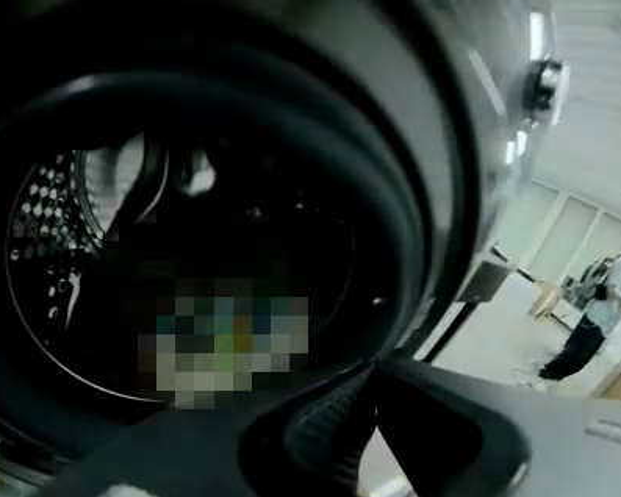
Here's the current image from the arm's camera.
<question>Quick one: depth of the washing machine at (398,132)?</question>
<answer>around 0.103 meters</answer>
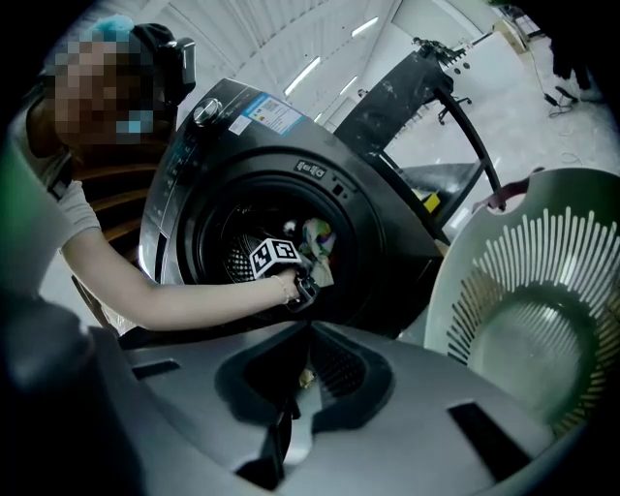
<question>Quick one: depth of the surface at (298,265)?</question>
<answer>around 0.313 meters</answer>
